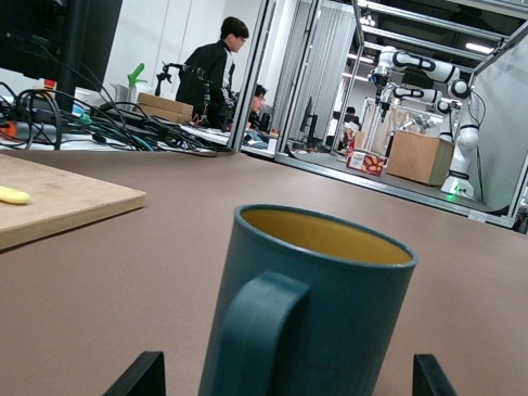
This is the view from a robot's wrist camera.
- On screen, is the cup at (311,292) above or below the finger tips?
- above
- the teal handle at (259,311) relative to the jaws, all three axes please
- left 0.7 cm, then up 3.1 cm, then back 3.1 cm
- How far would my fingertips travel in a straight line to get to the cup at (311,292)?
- 4.1 cm
